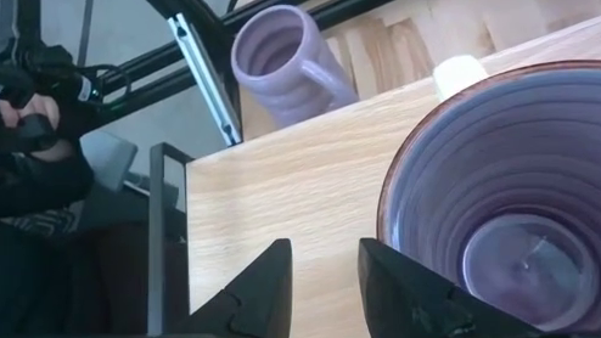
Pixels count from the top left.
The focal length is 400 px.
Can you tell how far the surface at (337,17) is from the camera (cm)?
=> 45.7 cm.
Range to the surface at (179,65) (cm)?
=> 54.2 cm.
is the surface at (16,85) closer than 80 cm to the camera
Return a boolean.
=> True
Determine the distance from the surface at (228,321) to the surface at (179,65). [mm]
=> 533 mm.
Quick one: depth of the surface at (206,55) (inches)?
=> 17.3 in.
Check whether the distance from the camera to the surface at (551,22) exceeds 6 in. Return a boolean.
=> True
